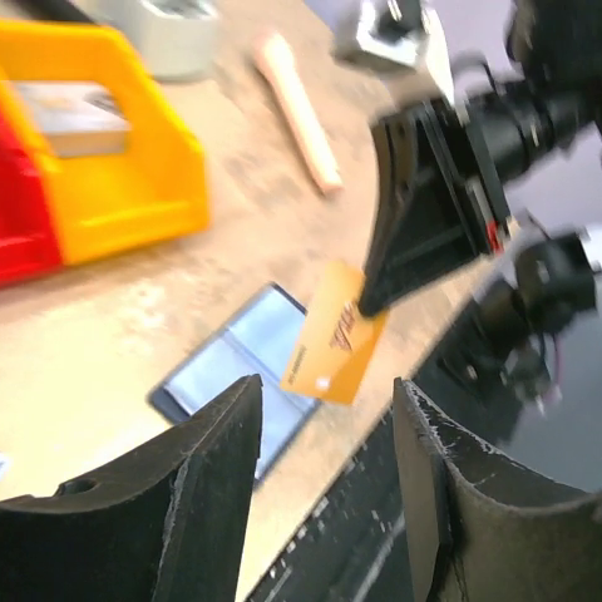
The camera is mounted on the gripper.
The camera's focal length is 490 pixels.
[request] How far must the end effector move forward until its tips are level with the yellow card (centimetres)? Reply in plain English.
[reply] 10.1 cm more.
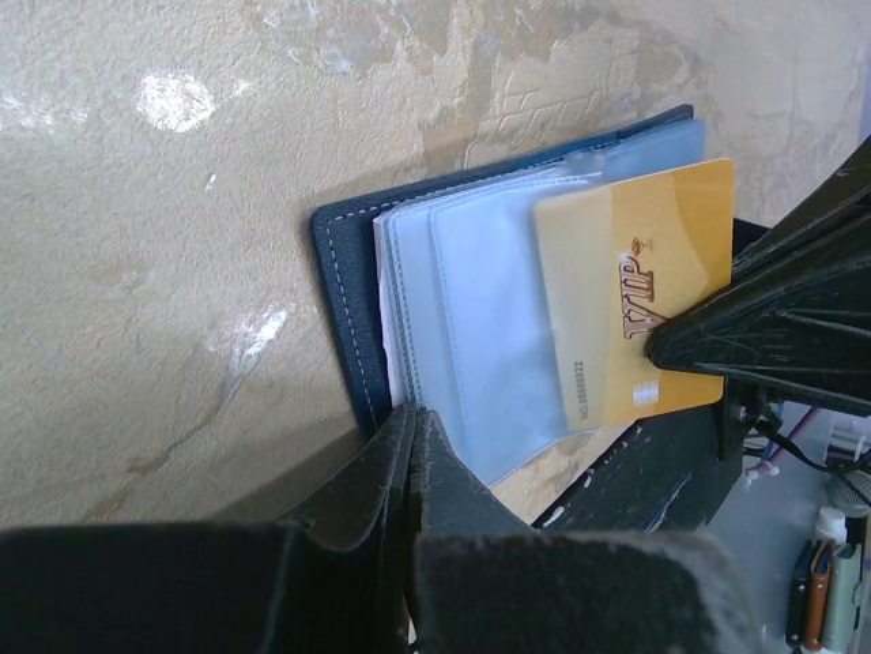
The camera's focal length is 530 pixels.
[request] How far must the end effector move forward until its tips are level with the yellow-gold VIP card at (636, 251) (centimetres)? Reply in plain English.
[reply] 3.4 cm more.
